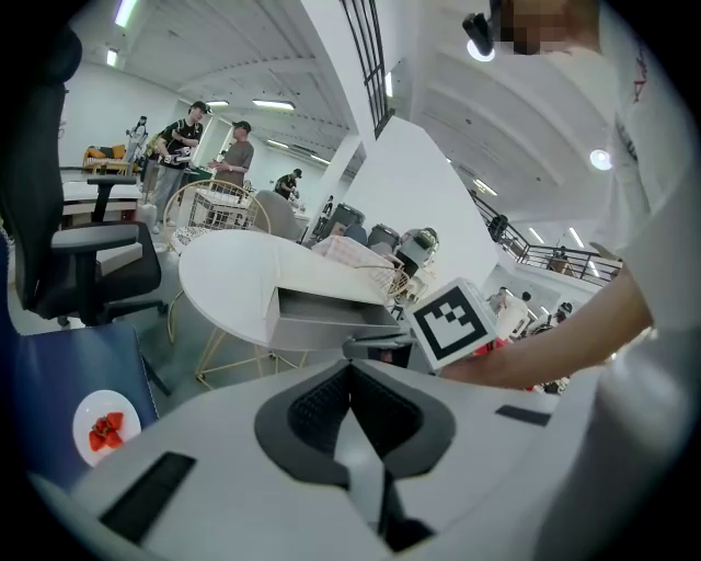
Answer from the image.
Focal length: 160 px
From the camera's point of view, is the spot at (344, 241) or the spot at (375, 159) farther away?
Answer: the spot at (375, 159)
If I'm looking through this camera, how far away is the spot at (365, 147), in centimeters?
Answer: 299 centimeters
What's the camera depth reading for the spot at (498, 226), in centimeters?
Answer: 422 centimeters
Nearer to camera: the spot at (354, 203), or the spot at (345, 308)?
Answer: the spot at (345, 308)
